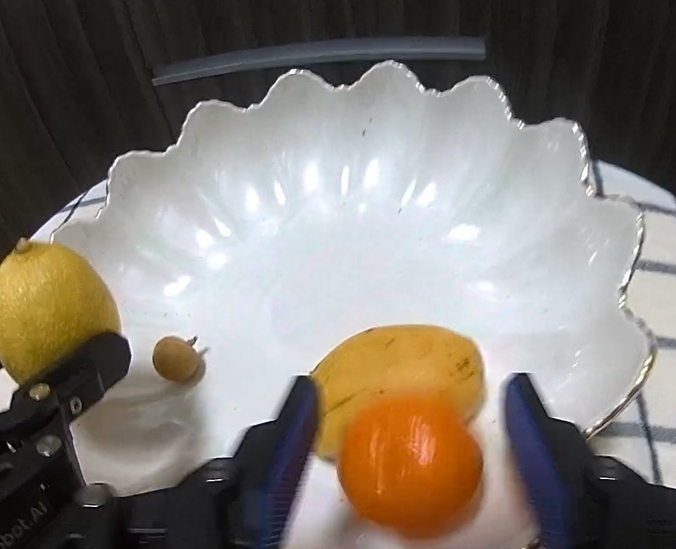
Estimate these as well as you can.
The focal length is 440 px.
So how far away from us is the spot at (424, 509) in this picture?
In camera coordinates, the spot at (424, 509) has a depth of 9.4 cm.
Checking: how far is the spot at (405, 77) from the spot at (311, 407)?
The Euclidean distance from the spot at (405, 77) to the spot at (311, 407) measures 21.8 cm.
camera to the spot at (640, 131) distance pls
The range from the camera to the spot at (640, 131) is 57.8 cm.
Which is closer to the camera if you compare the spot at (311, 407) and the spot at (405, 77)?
Looking at the spot at (311, 407) and the spot at (405, 77), what sits nearer the lens is the spot at (311, 407).
